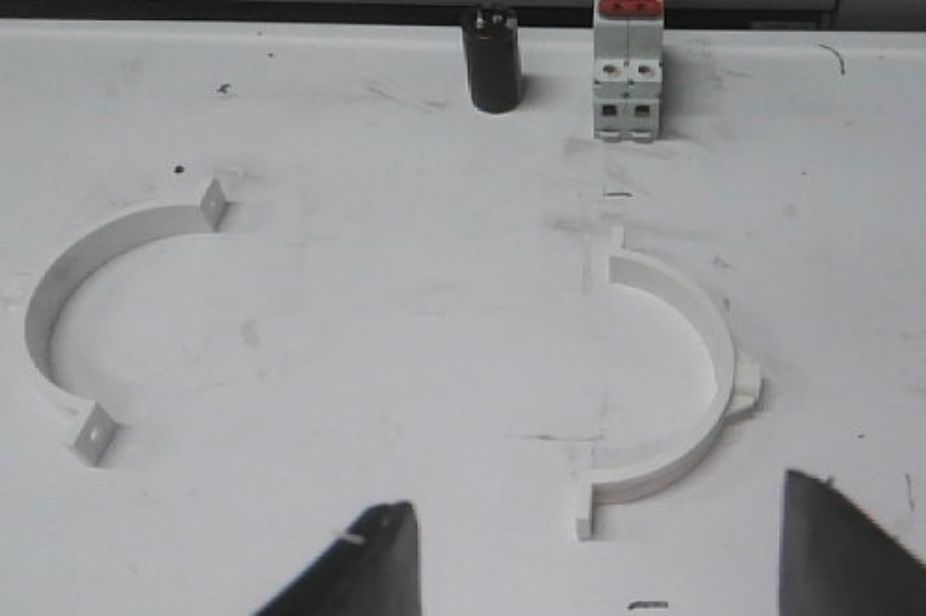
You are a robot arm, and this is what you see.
Say the depth of the black cylinder near (488, 25). (in mm) Reply in plain English.
From where the picture was taken, the black cylinder near (488, 25) is about 476 millimeters away.
Relative to the hand, does the black cylinder near (488, 25) fall on the left or right? Reply in plain English.
With the gripper as reference, the black cylinder near (488, 25) sits to the left.
wrist camera vertical offset from the gripper's centerline to the black cylinder near (488, 25)
(in mm) Reply in plain English.
According to the wrist camera, the black cylinder near (488, 25) sits relative to the claw's center line at 45 millimeters up.
